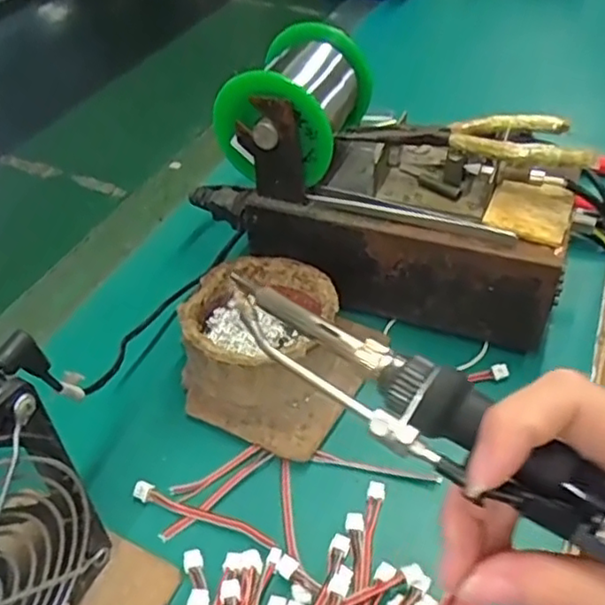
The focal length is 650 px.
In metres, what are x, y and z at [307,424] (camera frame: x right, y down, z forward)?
(0.003, 0.063, 0.334)

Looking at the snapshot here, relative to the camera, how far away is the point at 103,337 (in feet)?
1.41

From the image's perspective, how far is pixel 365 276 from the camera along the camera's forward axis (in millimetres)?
378

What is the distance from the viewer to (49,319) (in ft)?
1.38

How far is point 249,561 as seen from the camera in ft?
0.92

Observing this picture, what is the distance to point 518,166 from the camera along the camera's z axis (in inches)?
13.95

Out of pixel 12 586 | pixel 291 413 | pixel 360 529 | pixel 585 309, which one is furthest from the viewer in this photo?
pixel 585 309

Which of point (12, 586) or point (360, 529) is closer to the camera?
point (12, 586)

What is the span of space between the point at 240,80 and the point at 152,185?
20.7 cm

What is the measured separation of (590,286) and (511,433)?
449 millimetres

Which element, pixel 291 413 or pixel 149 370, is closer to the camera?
pixel 291 413

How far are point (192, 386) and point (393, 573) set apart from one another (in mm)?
144

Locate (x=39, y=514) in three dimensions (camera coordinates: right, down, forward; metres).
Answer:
(-0.097, 0.078, 0.238)

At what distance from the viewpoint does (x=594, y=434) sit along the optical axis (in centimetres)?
18.1

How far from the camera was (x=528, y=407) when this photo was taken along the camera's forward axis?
178 millimetres

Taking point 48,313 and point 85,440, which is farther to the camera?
point 48,313

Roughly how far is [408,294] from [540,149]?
0.343ft

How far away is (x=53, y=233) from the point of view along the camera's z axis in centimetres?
50.6

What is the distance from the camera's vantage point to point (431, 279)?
358mm

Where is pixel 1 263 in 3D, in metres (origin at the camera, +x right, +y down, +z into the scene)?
(-0.229, -0.030, 0.490)

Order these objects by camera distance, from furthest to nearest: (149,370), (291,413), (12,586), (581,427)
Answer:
(149,370), (291,413), (12,586), (581,427)

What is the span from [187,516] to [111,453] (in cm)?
6.0

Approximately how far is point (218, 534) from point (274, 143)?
19.9 centimetres
